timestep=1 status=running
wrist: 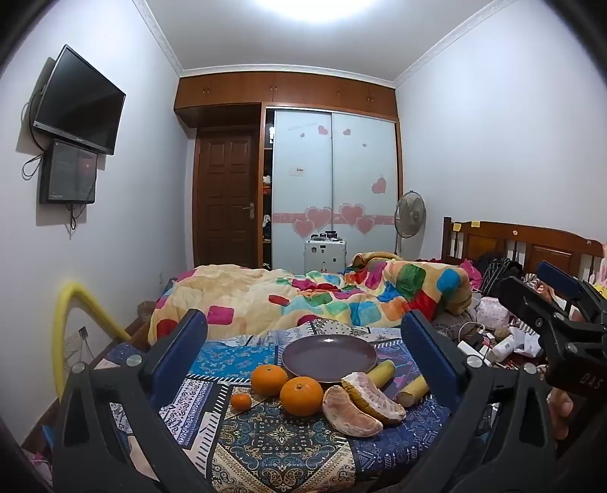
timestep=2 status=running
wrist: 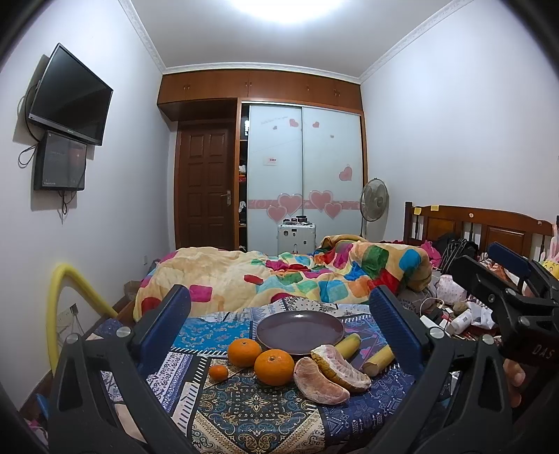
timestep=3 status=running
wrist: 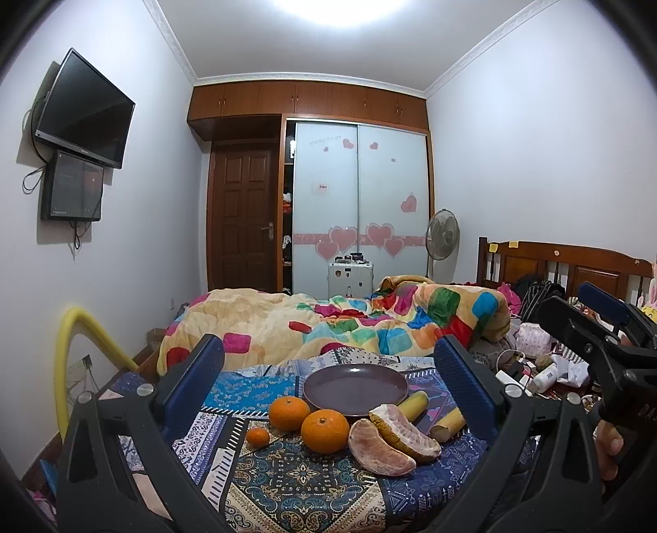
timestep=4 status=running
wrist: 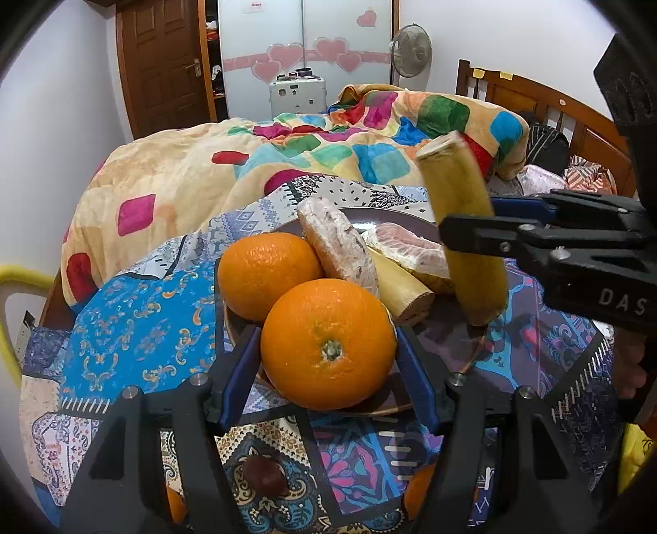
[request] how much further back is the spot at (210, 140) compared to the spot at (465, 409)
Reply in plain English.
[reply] I'd say 0.53 metres.
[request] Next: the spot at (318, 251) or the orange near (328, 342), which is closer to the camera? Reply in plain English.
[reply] the orange near (328, 342)
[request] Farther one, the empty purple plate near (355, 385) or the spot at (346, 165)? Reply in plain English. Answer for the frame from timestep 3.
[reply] That would be the spot at (346, 165).
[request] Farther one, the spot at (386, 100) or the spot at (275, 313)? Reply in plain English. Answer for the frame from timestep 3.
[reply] The spot at (386, 100) is the farther one.
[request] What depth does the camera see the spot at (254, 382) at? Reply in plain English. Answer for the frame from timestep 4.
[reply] Close to 0.14 metres.
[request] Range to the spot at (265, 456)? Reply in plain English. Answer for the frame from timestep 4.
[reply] Depth: 0.11 metres.
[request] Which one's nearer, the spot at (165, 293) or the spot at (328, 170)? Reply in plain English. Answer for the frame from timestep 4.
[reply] Closer: the spot at (165, 293)
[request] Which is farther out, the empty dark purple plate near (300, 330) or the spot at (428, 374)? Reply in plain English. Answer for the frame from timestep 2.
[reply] The empty dark purple plate near (300, 330) is deeper.
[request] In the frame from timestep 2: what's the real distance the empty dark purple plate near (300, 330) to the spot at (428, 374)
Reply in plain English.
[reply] My estimate is 0.45 metres.
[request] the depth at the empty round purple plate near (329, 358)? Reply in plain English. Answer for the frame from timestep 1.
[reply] It's roughly 0.44 metres from the lens.
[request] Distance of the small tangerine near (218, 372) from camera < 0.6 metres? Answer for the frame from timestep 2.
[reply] Yes.
